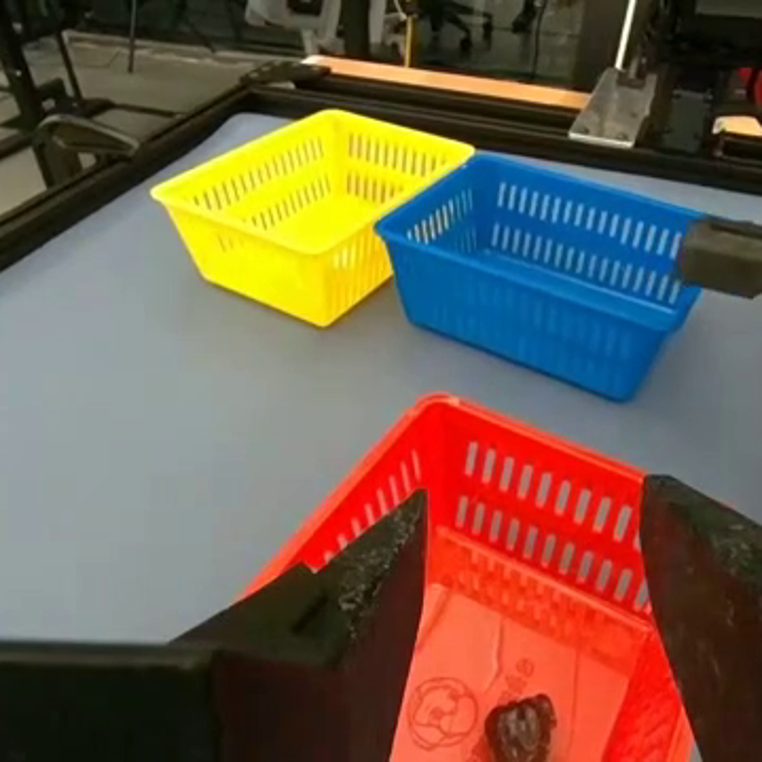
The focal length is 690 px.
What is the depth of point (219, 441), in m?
0.300
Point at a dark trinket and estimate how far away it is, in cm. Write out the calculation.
Location: (517, 729)
Opposite edges: (485, 728), (553, 728)
Apparent span = 553 - 485 = 68 px
Real span ≈ 2.1 cm
Depth = focal length × real span / apparent span = 690 × 2.1 / 68 = 21.3 cm
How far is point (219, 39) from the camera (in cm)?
332.3
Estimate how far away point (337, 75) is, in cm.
62.8
